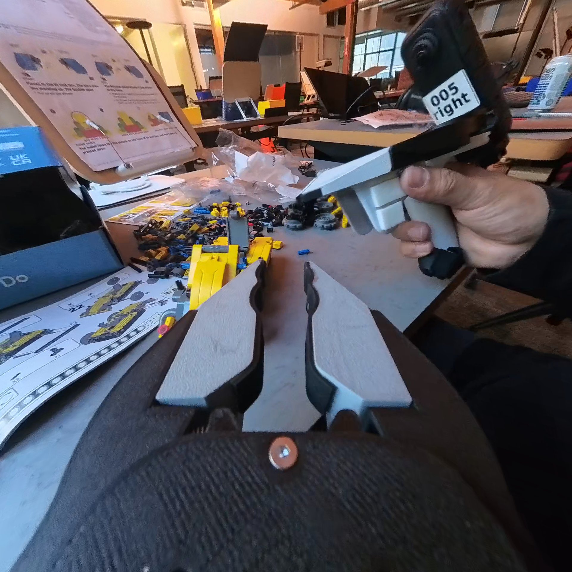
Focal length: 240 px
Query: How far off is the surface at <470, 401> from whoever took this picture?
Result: 216 millimeters from the camera.
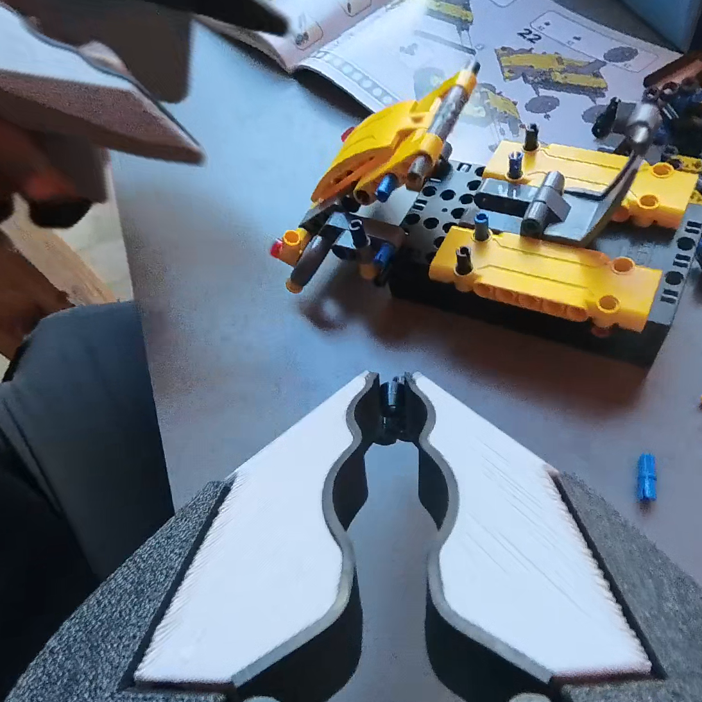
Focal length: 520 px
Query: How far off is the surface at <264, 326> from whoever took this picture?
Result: 229 millimeters from the camera.
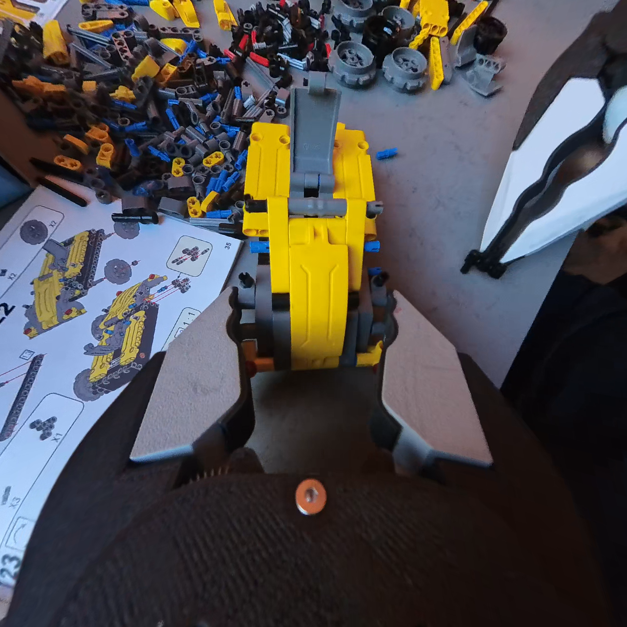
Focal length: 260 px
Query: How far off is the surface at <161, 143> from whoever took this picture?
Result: 172 millimeters from the camera.
